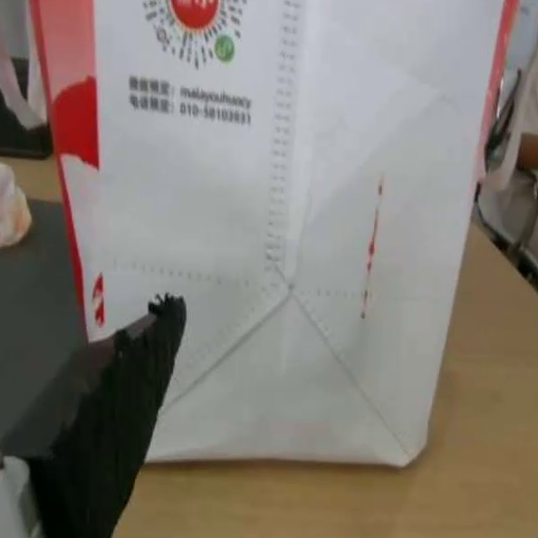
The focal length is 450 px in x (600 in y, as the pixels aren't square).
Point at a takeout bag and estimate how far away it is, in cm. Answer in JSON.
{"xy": [268, 148], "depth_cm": 21.8}
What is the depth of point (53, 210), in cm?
52.4
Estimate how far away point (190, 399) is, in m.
0.25
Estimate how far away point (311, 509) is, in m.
0.27
